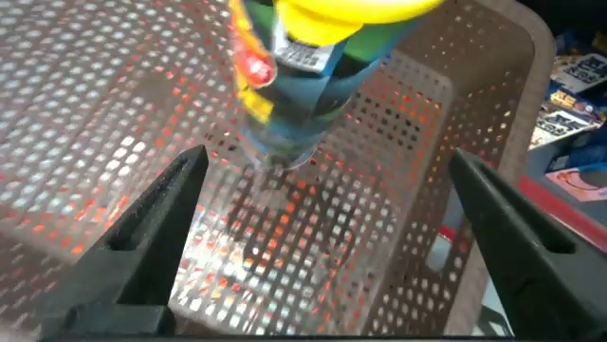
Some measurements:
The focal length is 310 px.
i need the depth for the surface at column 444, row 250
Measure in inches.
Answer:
9.2 in
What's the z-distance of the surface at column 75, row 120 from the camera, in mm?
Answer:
272 mm
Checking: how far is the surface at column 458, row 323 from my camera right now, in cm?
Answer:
19.8 cm
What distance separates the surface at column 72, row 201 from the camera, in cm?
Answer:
25.8 cm
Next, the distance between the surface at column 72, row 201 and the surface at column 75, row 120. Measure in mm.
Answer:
72 mm
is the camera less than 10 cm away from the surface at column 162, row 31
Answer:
no
